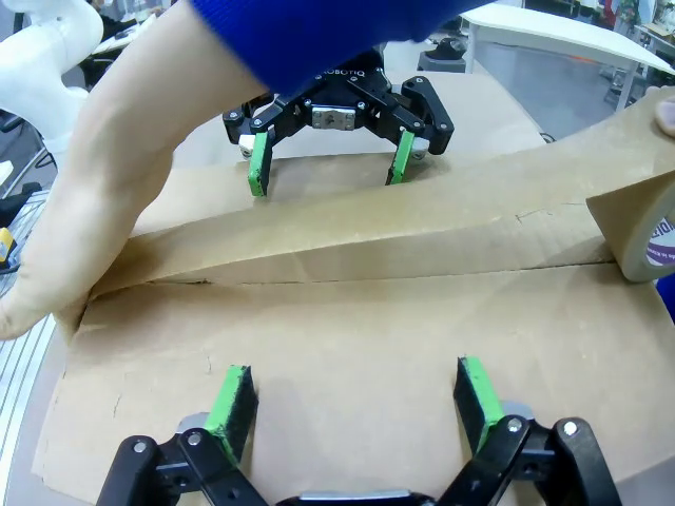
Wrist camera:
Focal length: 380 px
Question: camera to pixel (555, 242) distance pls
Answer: 11.9 in

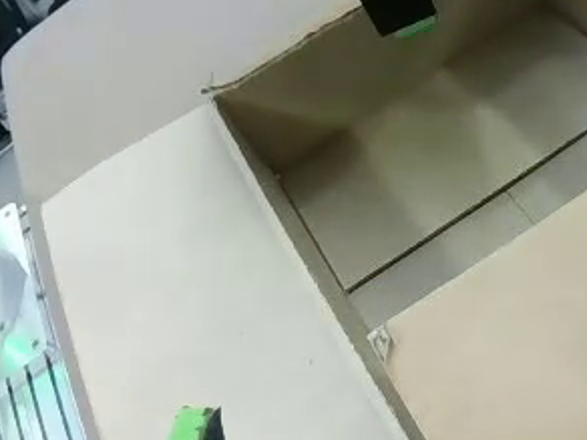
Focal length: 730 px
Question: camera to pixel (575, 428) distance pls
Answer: 9.9 in

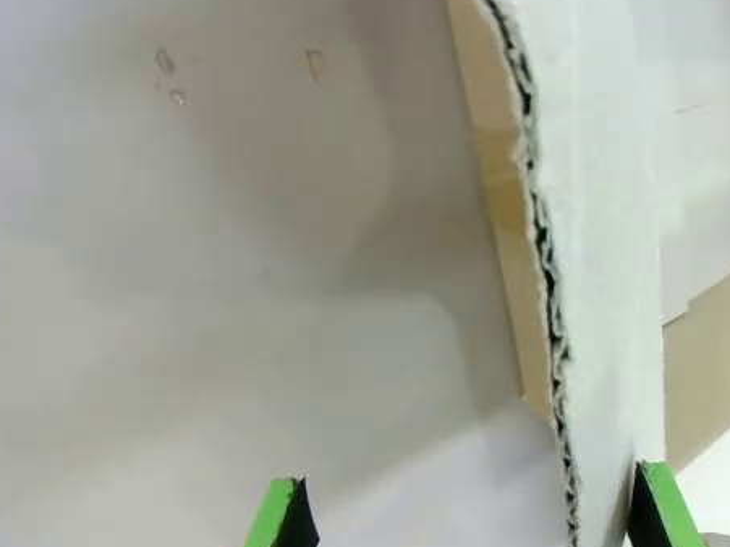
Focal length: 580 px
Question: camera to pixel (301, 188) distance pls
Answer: 9.1 in

